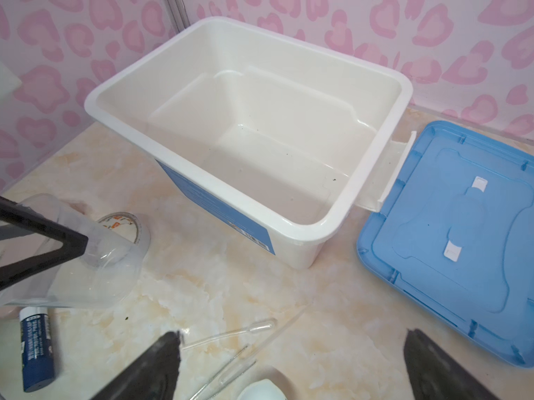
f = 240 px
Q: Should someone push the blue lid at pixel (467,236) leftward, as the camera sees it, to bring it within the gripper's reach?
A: yes
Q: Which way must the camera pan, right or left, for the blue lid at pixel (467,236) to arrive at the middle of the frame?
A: right
